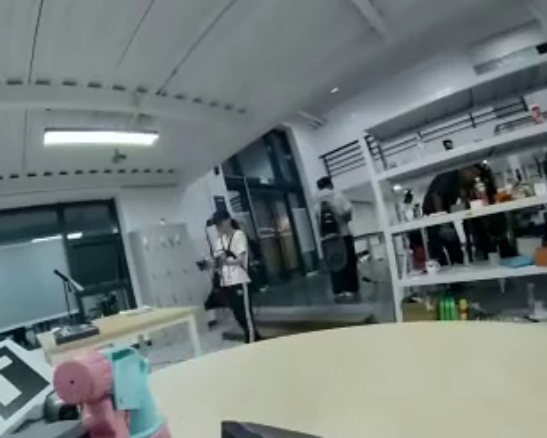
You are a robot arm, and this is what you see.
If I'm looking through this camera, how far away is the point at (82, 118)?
~238.6 cm.
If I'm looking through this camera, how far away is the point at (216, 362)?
~56.5 cm.
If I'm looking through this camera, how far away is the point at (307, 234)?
~759.0 cm.
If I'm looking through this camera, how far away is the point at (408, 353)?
~50.5 cm.
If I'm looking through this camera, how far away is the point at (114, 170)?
~372.9 cm.
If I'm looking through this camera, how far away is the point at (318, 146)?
~846.1 cm.
